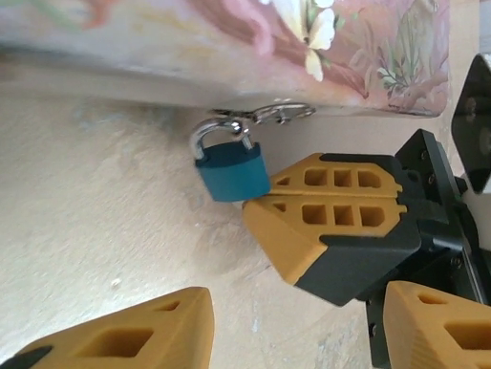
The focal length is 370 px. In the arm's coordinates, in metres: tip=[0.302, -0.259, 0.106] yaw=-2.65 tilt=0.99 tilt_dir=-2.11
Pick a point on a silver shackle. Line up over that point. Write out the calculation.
Silver shackle: pixel (237, 127)
Where the gripper would land: (117, 247)
Offset right in the picture ≈ 0.016 m
Offset up in the picture ≈ 0.046 m
Picture right, in the arm's axes = (cos(yaw), sin(yaw)) = (cos(-2.65), sin(-2.65)) = (-0.882, -0.472)
Picture up, in the arm's axes = (-sin(yaw), cos(yaw)) = (0.472, -0.882)
Move = offset right × picture right + offset up × picture up = 0.016 × (-0.882, -0.472) + 0.046 × (0.472, -0.882) = (0.008, -0.048) m
Target = tip + move = (0.302, -0.259) + (0.008, -0.048) = (0.310, -0.307) m
Length of the move = √(0.008² + (-0.048)²) = 0.049 m
Lined up before moving (within 0.02 m)? 0.049 ≥ 0.02, so no
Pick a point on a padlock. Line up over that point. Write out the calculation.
Padlock: pixel (231, 166)
Where the gripper would land: (117, 247)
Offset right in the picture ≈ 0.017 m
Offset up in the picture ≈ 0.033 m
Picture right, in the arm's axes = (cos(yaw), sin(yaw)) = (cos(-2.65), sin(-2.65)) = (-0.882, -0.472)
Picture up, in the arm's axes = (-sin(yaw), cos(yaw)) = (0.472, -0.882)
Move = offset right × picture right + offset up × picture up = 0.017 × (-0.882, -0.472) + 0.033 × (0.472, -0.882) = (0.001, -0.037) m
Target = tip + move = (0.302, -0.259) + (0.001, -0.037) = (0.303, -0.296) m
Length of the move = √(0.001² + (-0.037)²) = 0.037 m
Lined up before moving (within 0.02 m)? 0.037 ≥ 0.02, so no
